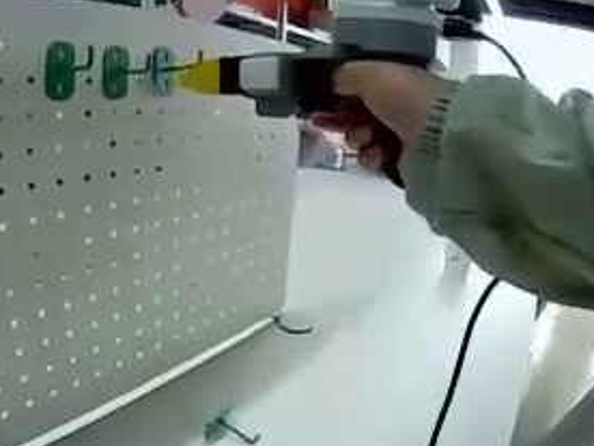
Operator: How far is point (485, 240) from me, looking through this camera?
(a) 23 cm (b) 14 cm
Robot: a
Operator: Compared with point (465, 397), is point (351, 104) farther from the camera?
(a) Yes (b) No
Robot: b
Operator: Along the viewing direction, how far away is point (552, 65)?
(a) 791 cm (b) 493 cm
Robot: b
